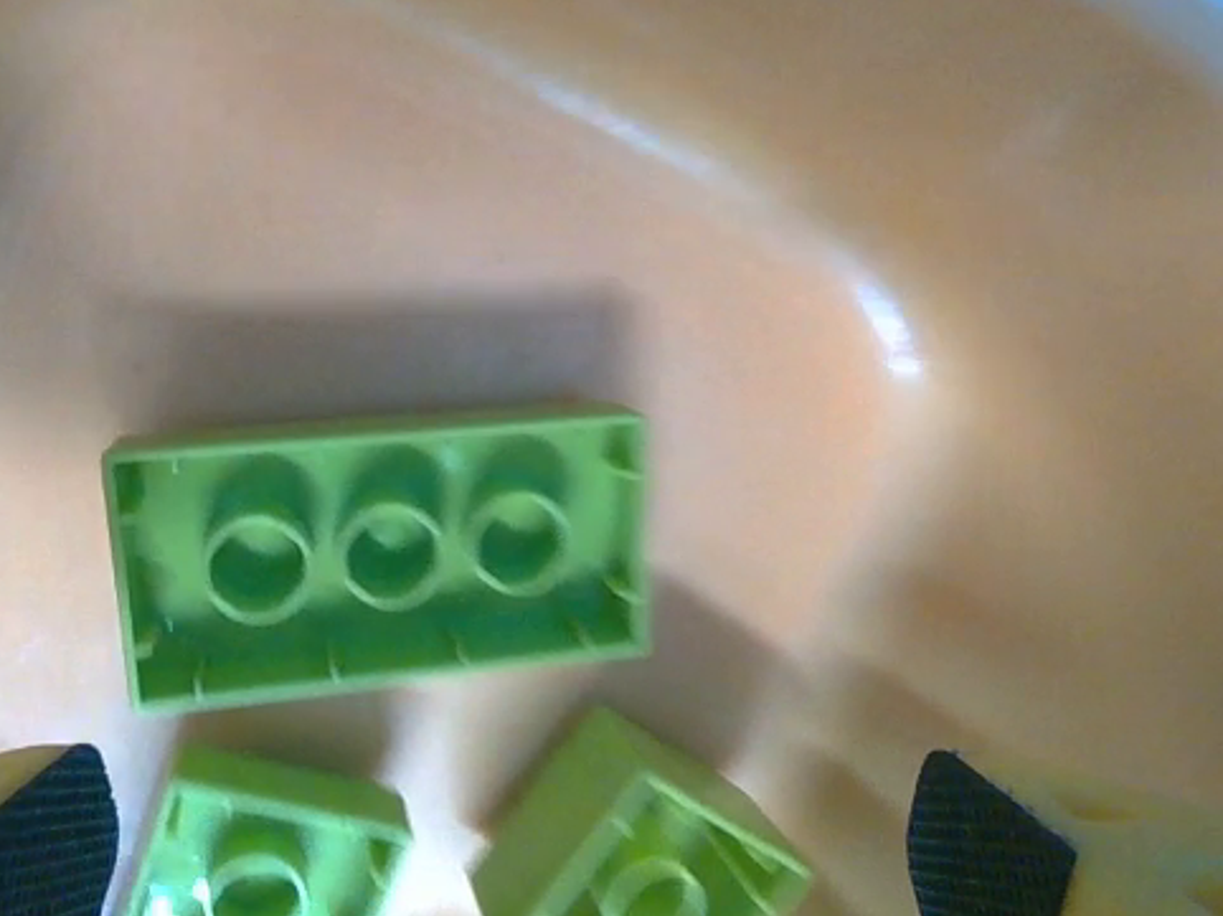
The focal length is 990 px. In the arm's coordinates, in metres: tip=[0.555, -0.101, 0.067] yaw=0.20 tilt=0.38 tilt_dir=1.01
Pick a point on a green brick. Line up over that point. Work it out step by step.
Green brick: pixel (270, 869)
Spot straight below the gripper: (443, 660)
Offset right in the image ≈ -0.023 m
Offset up in the image ≈ -0.027 m
Image right, in the arm's axes = (cos(yaw), sin(yaw)) = (cos(0.20), sin(0.20)) = (0.980, 0.199)
Image up, in the arm's axes = (-sin(yaw), cos(yaw)) = (-0.199, 0.980)
Move = offset right · image right + offset up · image up = -0.023 · (0.980, 0.199) + (-0.027) · (-0.199, 0.980) = (-0.017, -0.031) m
New position = tip + move = (0.555, -0.101) + (-0.017, -0.031) = (0.538, -0.132) m
Distance to move = √((-0.017)² + (-0.031)²) = 0.035 m
Already lined up (within 0.02 m)? 0.035 ≥ 0.02, so no
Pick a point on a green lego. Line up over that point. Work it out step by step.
Green lego: pixel (635, 881)
Spot straight below the gripper: (443, 660)
Offset right in the image ≈ 0.023 m
Offset up in the image ≈ -0.030 m
Image right, in the arm's axes = (cos(yaw), sin(yaw)) = (cos(0.20), sin(0.20)) = (0.980, 0.199)
Image up, in the arm's axes = (-sin(yaw), cos(yaw)) = (-0.199, 0.980)
Move = offset right · image right + offset up · image up = 0.023 · (0.980, 0.199) + (-0.030) · (-0.199, 0.980) = (0.029, -0.025) m
New position = tip + move = (0.555, -0.101) + (0.029, -0.025) = (0.584, -0.126) m
Distance to move = √(0.029² + (-0.025)²) = 0.038 m
Already lined up (within 0.02 m)? 0.038 ≥ 0.02, so no
